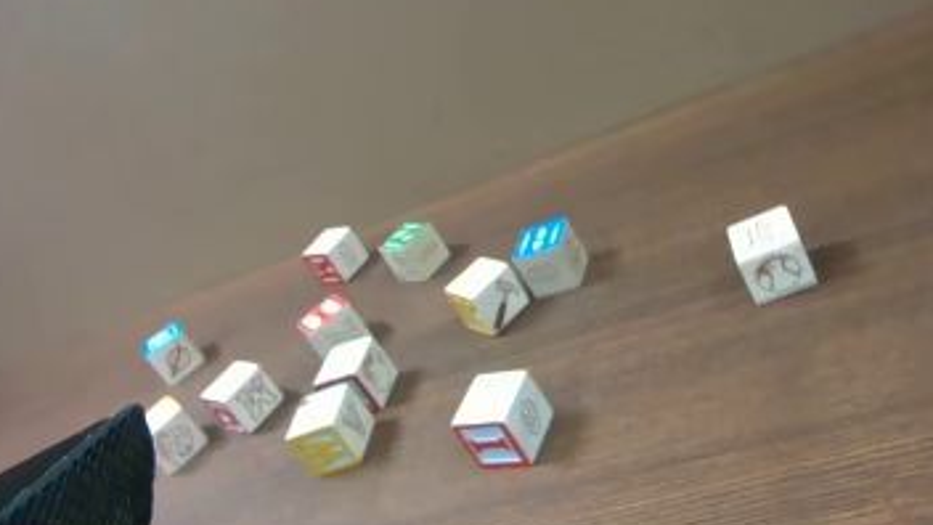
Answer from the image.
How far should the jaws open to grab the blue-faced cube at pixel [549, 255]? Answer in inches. 1.5 inches.
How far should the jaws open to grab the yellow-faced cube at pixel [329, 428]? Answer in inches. 1.6 inches.
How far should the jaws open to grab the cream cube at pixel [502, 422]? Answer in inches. 1.6 inches.
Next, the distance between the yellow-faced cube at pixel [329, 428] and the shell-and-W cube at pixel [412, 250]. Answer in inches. 6.4 inches.
